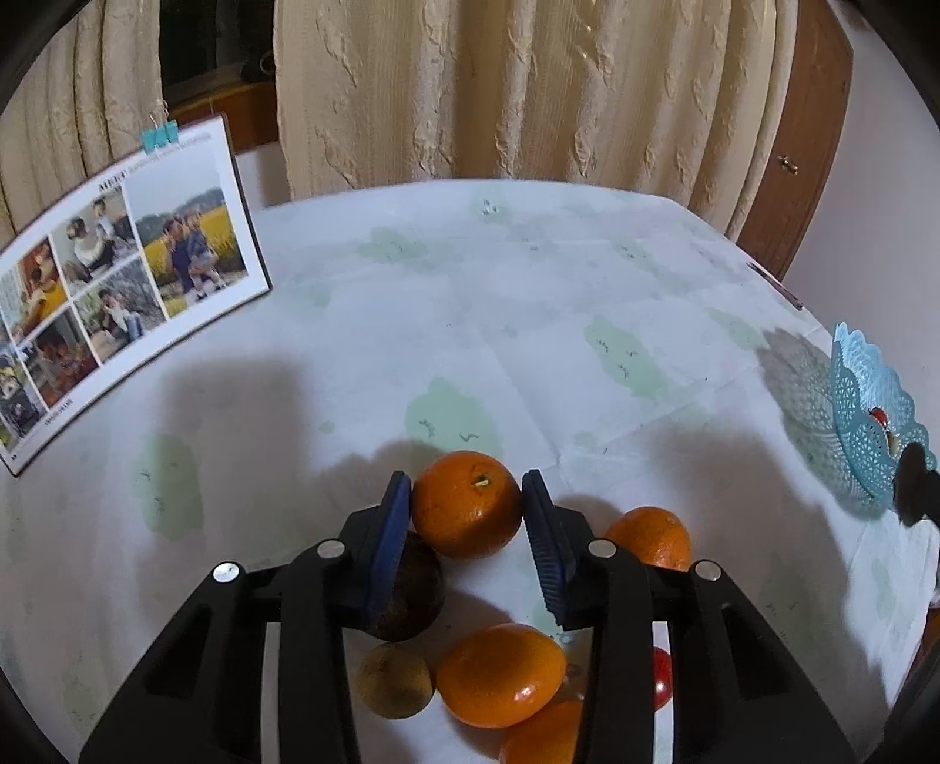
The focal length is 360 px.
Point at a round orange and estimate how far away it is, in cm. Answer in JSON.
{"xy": [466, 508], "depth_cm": 10.9}
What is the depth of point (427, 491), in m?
0.115
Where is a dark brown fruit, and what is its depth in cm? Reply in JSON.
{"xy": [410, 599], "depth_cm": 10.1}
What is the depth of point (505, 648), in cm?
8.8
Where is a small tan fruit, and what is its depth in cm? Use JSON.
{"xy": [395, 679], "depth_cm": 8.4}
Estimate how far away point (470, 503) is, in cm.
11.0
